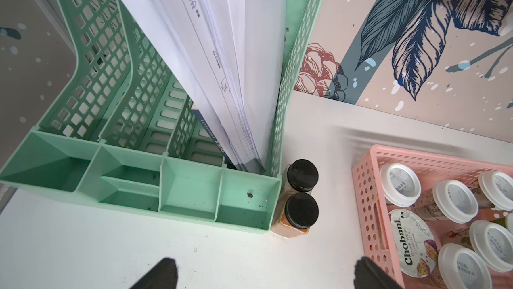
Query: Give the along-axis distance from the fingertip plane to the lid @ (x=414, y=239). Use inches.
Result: Still 6.3 in.
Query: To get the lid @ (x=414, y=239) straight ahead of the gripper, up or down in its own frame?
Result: It's down in the gripper's frame.
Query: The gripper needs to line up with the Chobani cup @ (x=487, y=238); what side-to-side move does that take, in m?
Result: Estimate: 0.354 m to the right.
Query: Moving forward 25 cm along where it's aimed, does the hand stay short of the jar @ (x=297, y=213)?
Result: no
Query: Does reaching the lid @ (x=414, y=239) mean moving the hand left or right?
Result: I'm going with right.
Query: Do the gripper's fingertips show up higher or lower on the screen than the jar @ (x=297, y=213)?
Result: The gripper's fingertips are lower in the image.
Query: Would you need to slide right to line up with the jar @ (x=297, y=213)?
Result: yes
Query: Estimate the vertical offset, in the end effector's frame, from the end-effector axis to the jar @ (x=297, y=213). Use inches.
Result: Go 3.4 in down.
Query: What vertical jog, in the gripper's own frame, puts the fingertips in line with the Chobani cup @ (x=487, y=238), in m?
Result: Move 0.164 m down.
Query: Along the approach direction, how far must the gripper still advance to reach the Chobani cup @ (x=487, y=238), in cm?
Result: Close to 15.7 cm.
